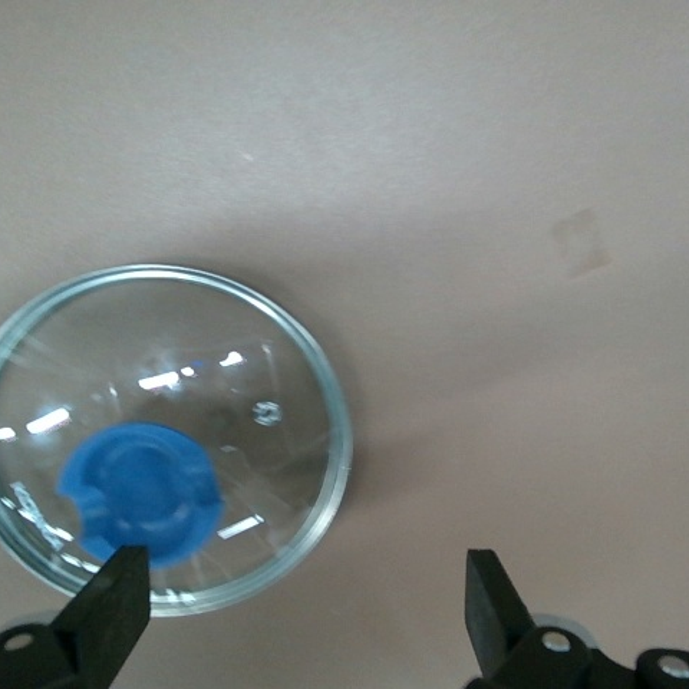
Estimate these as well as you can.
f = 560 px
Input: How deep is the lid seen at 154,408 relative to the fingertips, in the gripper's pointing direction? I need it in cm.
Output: 9.4 cm more.
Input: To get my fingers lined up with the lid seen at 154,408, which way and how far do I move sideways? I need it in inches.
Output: Approximately 3.1 in to the left.
